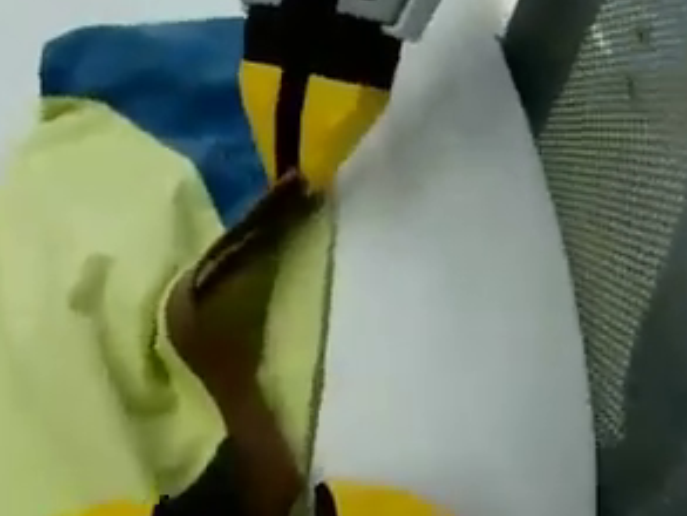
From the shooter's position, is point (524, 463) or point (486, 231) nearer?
point (524, 463)

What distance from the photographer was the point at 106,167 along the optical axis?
9.38 inches

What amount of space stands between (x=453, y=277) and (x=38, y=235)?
0.200m

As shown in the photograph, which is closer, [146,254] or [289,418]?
[289,418]

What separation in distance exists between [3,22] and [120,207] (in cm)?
53.2

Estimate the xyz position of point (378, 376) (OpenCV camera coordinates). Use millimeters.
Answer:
(12, 37, 153)

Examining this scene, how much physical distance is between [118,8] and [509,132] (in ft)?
1.217

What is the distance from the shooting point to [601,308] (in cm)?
14.9

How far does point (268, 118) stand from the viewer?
17.9cm

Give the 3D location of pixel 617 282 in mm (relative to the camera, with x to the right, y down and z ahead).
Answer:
(90, 8, 144)

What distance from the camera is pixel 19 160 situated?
266 millimetres

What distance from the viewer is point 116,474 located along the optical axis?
0.144 metres

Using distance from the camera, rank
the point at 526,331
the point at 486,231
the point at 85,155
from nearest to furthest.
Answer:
the point at 526,331
the point at 486,231
the point at 85,155

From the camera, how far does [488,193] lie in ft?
0.604

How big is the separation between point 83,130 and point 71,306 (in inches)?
5.26

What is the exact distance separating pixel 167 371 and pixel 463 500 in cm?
10.9

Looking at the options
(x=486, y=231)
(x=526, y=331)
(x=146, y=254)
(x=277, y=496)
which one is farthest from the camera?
(x=146, y=254)

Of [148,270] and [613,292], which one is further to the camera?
[148,270]

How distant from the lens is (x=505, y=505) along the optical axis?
0.406ft

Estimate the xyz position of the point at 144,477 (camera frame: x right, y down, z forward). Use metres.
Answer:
(-0.063, 0.073, 0.142)

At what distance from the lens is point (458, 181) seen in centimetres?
19.0

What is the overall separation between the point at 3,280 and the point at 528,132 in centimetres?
25.8

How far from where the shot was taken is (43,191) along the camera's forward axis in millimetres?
242
